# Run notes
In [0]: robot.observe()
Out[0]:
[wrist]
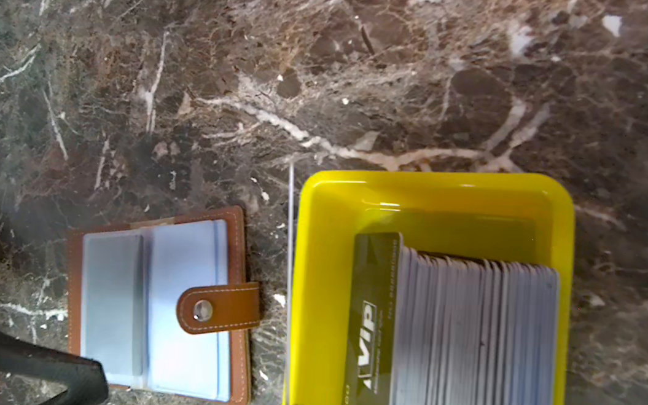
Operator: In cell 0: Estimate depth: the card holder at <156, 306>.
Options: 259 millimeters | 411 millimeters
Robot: 259 millimeters
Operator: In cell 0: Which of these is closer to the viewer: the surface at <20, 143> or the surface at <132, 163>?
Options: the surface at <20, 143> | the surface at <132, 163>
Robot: the surface at <132, 163>
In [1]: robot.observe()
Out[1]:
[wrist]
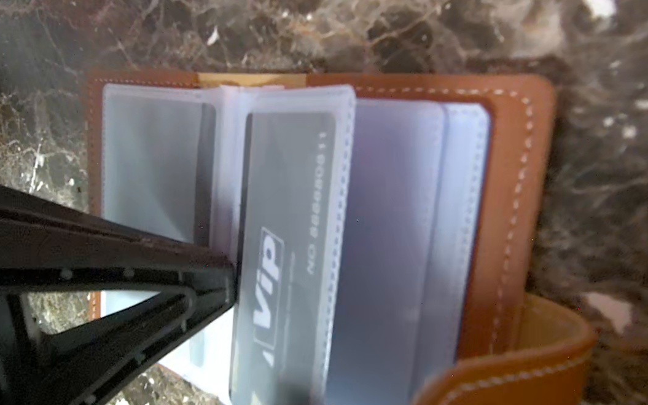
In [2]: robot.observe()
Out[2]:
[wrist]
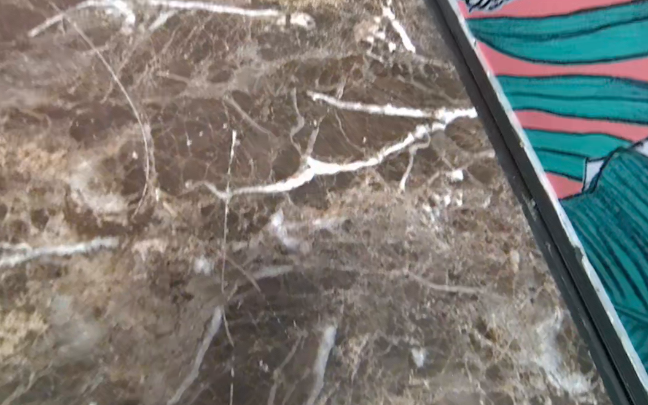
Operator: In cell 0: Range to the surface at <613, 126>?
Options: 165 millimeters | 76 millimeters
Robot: 165 millimeters
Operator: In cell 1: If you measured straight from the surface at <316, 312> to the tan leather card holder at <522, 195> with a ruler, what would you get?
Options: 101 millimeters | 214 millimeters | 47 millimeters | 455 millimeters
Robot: 47 millimeters
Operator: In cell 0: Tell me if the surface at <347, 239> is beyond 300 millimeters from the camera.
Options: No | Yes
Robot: No
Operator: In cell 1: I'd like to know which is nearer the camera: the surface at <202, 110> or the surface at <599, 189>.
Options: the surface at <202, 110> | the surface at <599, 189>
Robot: the surface at <599, 189>
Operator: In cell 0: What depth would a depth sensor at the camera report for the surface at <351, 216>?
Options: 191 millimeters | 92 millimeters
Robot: 191 millimeters
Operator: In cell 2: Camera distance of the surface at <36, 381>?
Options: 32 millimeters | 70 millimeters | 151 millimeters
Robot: 151 millimeters
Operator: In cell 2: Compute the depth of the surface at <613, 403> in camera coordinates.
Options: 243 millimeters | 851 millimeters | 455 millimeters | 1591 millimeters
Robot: 243 millimeters
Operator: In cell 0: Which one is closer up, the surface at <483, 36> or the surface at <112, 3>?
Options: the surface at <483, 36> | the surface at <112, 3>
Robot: the surface at <483, 36>
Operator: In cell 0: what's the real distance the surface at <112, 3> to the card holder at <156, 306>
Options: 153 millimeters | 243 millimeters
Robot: 243 millimeters
